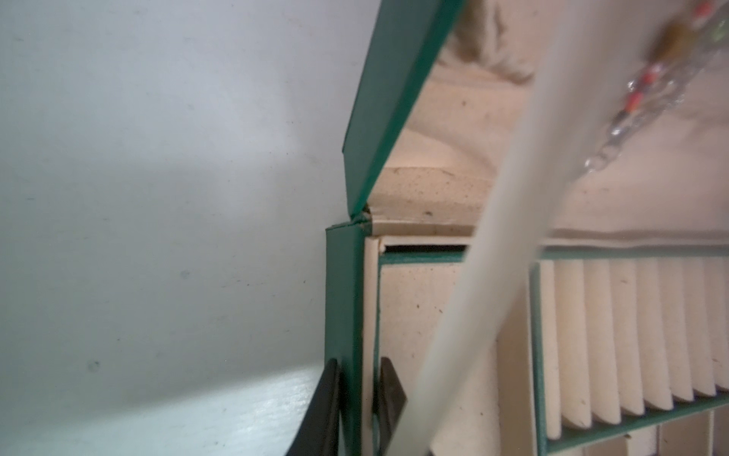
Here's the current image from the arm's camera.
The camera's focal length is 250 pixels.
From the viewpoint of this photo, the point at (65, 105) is 10.3 centimeters away.
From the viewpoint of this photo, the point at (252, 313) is 12.0 centimeters away.
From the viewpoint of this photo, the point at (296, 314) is 12.6 centimeters away.
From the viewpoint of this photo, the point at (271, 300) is 12.3 centimeters away.
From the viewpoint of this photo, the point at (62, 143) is 10.2 centimeters away.
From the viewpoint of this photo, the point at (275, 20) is 12.7 centimeters away.
